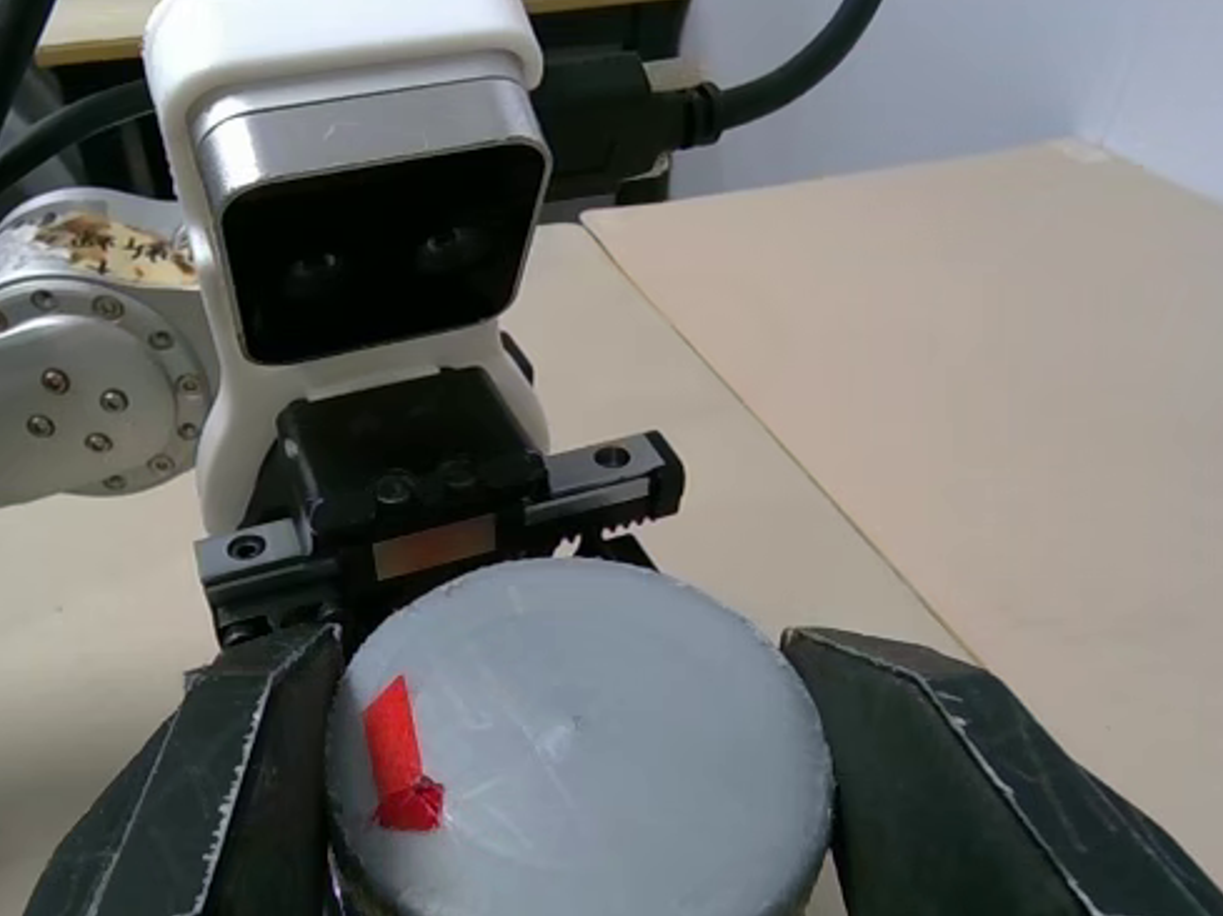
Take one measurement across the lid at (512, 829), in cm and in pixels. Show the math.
Actual size ≈ 4.2 cm
Edge pixels: (333, 829), (829, 829)
Size in pixels = 829 - 333 = 496 px
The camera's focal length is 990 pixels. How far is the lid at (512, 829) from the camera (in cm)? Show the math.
Distance from the camera = focal length * actual size / size in pixels = 990 * 4.2 / 496 = 8.4 cm
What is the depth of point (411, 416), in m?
0.155
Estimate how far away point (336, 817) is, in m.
0.086
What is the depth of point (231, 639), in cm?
15.3
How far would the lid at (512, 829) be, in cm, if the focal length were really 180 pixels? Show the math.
Distance from the camera = focal length * actual size / size in pixels = 180 * 4.2 / 496 = 1.5 cm
